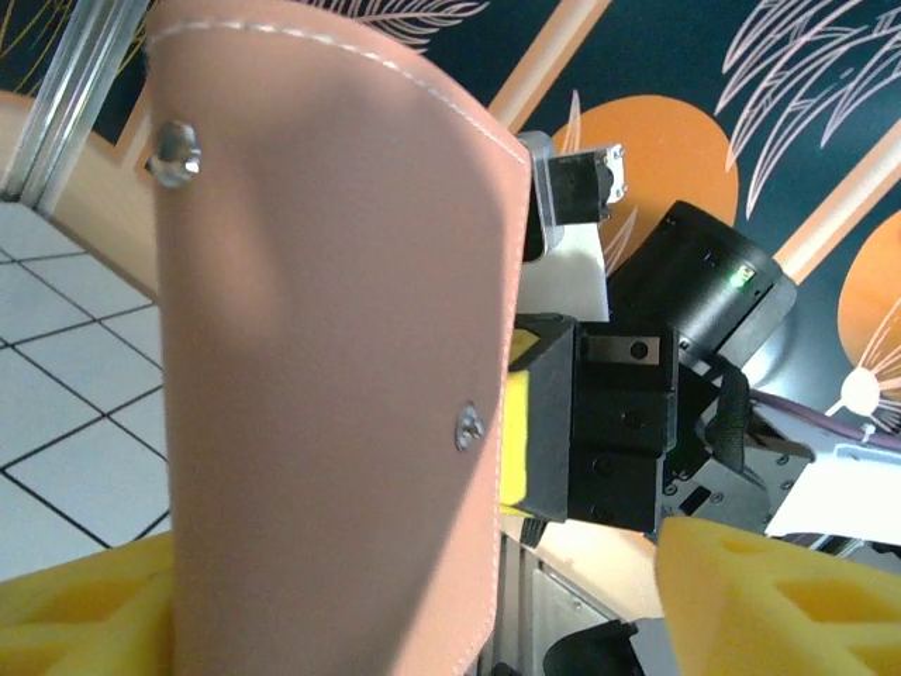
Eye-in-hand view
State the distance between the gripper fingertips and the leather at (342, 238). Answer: 2.3 in
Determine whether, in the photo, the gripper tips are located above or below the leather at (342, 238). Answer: below
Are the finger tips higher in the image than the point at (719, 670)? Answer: yes
